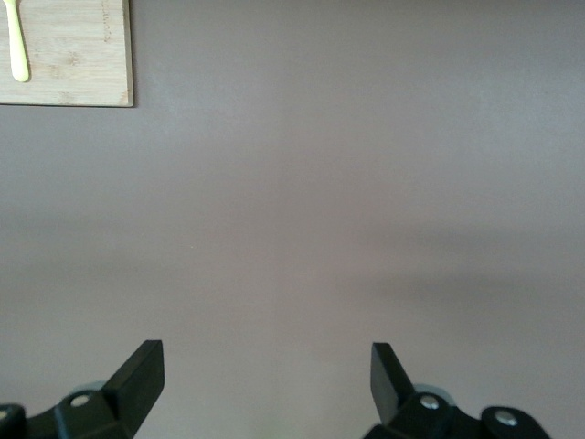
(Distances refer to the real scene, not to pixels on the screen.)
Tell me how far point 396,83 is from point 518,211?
27.4 centimetres

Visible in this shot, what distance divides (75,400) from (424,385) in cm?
61.9

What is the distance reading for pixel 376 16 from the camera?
1.632 feet

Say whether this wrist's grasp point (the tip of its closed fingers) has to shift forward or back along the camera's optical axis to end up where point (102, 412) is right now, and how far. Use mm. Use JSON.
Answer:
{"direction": "back", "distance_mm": 56}

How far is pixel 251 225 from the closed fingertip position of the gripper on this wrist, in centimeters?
41.3

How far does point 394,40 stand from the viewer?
1.649ft

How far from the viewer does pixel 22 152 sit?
56.4 centimetres

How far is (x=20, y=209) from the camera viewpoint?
58.4 cm

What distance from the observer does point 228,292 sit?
1.953 ft

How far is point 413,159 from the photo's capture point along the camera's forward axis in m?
0.535

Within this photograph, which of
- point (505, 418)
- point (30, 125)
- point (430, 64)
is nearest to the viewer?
point (505, 418)

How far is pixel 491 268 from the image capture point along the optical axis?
0.564 m

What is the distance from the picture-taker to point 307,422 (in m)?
0.640

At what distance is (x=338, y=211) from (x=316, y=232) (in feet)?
0.159

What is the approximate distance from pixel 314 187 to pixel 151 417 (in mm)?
526

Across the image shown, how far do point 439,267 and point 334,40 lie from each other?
38.3cm

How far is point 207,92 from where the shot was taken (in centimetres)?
53.0

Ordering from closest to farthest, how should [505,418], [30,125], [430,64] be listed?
[505,418] → [430,64] → [30,125]

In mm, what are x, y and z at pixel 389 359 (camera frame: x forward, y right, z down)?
(129, 35, 51)

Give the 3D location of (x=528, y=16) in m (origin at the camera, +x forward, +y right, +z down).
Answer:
(0.488, 0.325, -0.284)

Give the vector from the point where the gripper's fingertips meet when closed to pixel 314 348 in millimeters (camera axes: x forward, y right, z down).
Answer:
(445, 45, 161)

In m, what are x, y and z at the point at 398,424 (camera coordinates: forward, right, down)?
(0.097, 0.029, 0.056)

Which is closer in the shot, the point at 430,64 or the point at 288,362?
the point at 430,64

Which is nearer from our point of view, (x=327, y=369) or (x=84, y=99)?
(x=84, y=99)

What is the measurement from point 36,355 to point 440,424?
2.527ft

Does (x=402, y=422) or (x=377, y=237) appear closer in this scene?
(x=402, y=422)

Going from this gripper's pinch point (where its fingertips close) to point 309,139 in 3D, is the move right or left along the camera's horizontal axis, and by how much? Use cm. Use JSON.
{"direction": "right", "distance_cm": 3.3}
